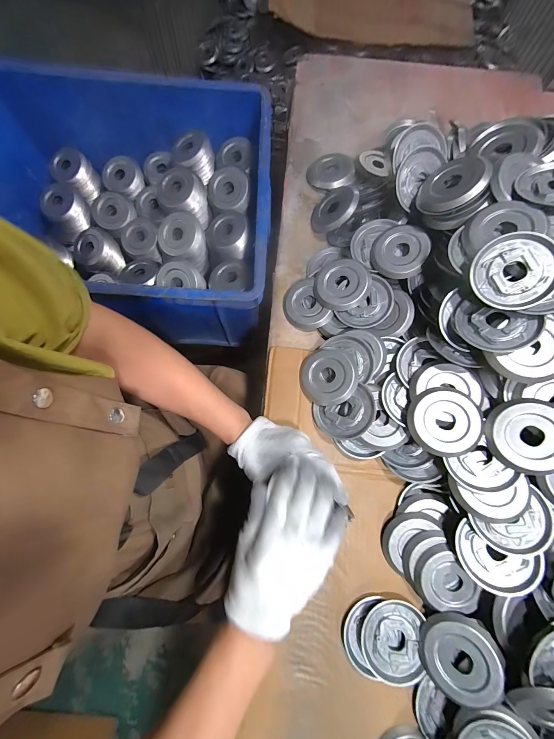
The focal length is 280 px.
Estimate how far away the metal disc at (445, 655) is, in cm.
32.5
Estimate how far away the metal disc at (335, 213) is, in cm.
47.9
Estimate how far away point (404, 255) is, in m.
0.42
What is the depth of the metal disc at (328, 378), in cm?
41.0
